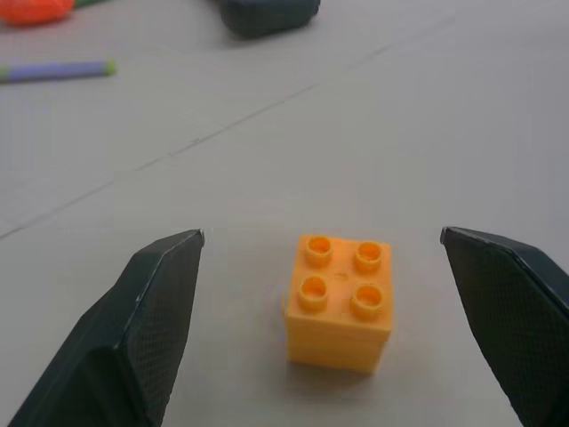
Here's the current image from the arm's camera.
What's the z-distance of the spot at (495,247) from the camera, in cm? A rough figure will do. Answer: 8 cm, roughly.
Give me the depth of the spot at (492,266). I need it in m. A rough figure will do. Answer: The depth is 0.08 m.
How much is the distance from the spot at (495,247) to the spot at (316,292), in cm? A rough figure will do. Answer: About 6 cm, straight-line.
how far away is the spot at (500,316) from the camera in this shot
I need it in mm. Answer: It's roughly 74 mm from the lens.
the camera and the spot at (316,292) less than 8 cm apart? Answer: no
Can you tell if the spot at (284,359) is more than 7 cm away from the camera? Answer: yes
